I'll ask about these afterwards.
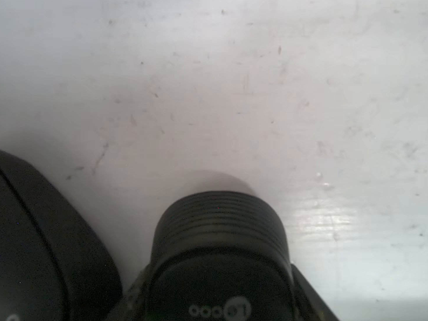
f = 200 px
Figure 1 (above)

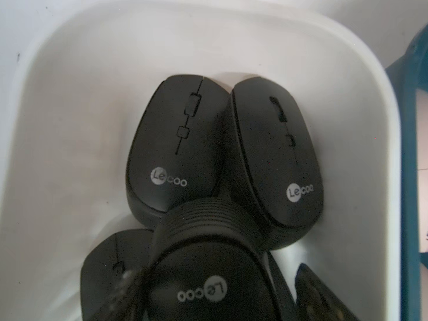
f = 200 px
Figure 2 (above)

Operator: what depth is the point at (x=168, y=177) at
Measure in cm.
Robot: 11.0 centimeters
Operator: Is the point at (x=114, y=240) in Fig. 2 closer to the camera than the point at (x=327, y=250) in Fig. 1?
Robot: no
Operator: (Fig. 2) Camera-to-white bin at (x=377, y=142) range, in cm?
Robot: 8.6 centimeters
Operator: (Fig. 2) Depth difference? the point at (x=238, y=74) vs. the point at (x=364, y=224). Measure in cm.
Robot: 3.6 centimeters
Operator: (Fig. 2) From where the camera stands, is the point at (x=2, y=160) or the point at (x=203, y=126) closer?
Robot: the point at (x=2, y=160)
